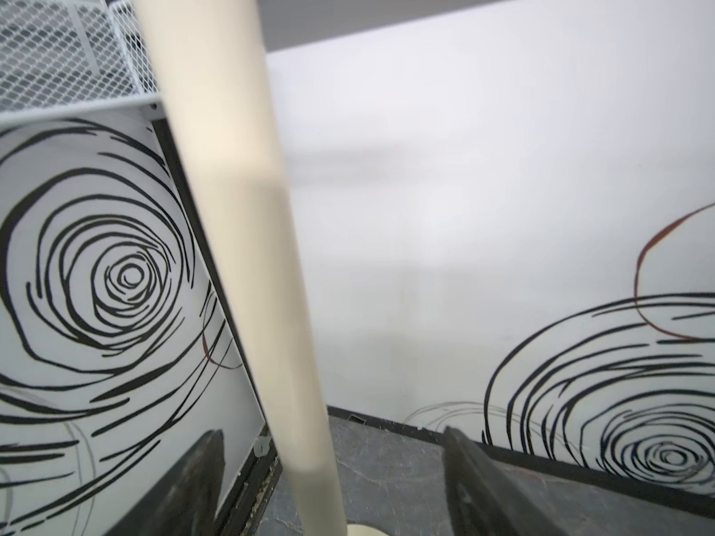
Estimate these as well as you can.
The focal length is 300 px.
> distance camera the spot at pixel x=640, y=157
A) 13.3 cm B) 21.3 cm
B)
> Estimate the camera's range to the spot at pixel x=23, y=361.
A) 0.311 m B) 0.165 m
B)
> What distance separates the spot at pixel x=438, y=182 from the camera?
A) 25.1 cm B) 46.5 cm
A)
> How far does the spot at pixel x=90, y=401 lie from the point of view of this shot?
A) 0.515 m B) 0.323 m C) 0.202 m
C)
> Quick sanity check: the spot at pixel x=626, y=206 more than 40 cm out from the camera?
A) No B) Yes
A)
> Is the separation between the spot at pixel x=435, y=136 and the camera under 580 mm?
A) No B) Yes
B)
